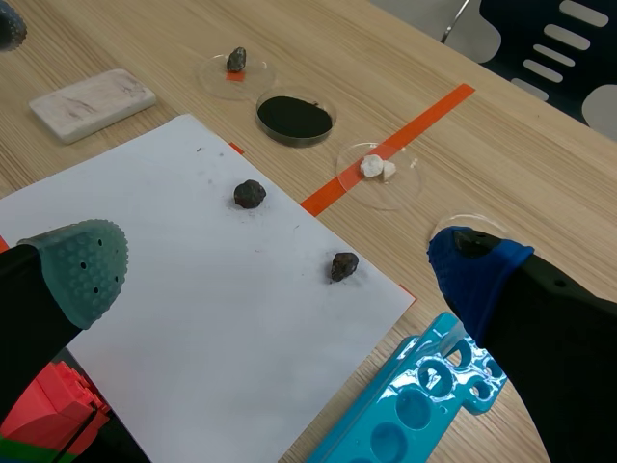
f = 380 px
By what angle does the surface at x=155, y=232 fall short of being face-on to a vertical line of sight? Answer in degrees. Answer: 0 deg
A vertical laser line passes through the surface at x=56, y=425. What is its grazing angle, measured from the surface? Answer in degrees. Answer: 9 deg
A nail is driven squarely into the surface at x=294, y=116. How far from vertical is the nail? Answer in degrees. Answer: 3 deg
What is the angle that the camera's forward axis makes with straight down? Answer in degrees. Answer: 34 deg
